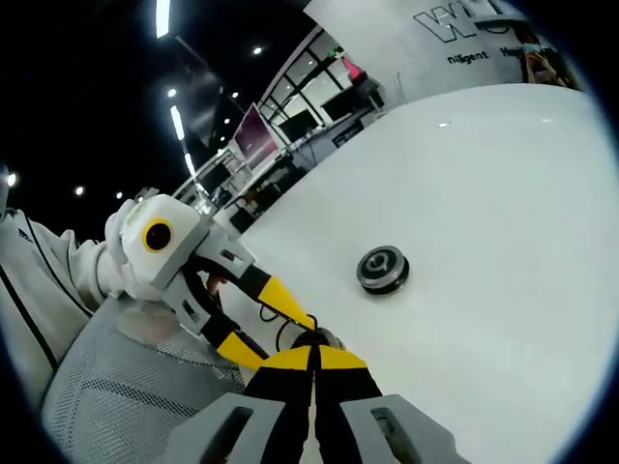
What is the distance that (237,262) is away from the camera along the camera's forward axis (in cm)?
15.7

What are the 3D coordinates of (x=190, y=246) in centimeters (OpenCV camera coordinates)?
(-10.7, 0.1, 15.6)

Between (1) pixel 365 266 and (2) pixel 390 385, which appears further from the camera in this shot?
(1) pixel 365 266

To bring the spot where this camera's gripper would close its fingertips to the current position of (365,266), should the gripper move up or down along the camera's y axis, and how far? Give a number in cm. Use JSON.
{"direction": "up", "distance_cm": 4.5}

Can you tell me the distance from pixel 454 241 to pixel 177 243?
0.23 m

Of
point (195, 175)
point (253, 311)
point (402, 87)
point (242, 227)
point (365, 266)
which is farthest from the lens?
point (195, 175)

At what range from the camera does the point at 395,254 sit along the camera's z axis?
152mm

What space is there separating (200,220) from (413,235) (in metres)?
0.20

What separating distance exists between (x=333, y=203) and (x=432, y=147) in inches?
8.42

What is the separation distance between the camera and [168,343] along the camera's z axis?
24.3 centimetres

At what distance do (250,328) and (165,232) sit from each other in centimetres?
15.4

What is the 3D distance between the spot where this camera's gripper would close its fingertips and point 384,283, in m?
0.06

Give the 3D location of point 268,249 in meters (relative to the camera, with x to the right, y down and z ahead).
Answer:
(-0.082, 0.008, 0.380)

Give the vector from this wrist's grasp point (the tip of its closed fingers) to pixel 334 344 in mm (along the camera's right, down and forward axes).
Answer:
(11, 7, 4)

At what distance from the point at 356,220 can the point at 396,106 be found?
2346mm

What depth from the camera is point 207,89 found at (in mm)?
488

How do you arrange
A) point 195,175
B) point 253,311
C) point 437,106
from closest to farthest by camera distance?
point 253,311 → point 437,106 → point 195,175

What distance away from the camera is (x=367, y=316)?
14.9cm

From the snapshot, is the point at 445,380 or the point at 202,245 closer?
the point at 445,380

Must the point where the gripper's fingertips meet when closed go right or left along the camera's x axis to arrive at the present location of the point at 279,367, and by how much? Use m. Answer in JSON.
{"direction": "left", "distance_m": 0.018}

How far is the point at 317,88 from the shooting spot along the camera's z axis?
2.99 m

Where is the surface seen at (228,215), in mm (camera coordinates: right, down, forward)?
(-1613, -592, 3701)

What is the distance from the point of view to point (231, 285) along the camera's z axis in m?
0.37

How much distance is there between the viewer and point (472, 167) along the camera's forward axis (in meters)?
0.18

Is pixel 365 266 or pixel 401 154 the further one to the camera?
pixel 401 154

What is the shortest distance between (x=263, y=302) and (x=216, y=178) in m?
3.97

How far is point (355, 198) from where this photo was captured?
31.4 cm
